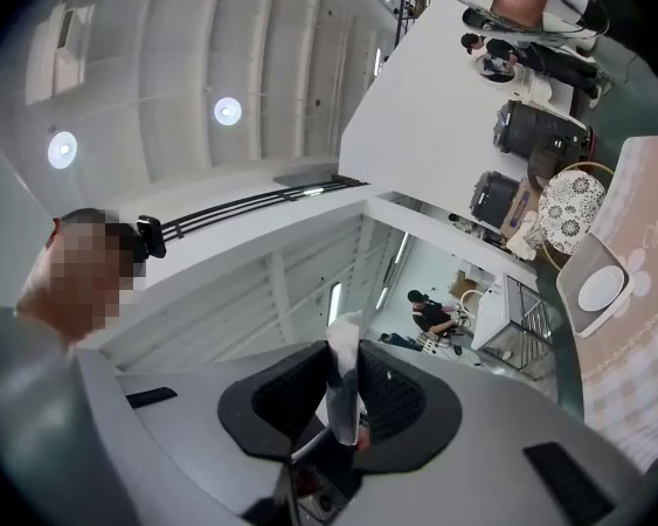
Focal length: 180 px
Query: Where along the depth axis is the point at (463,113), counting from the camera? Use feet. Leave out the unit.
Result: 5.1
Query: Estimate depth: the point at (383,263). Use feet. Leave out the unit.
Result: 15.9
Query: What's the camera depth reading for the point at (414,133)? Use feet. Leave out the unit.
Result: 7.1
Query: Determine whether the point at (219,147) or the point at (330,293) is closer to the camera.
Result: point at (330,293)
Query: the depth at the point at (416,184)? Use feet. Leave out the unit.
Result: 8.2
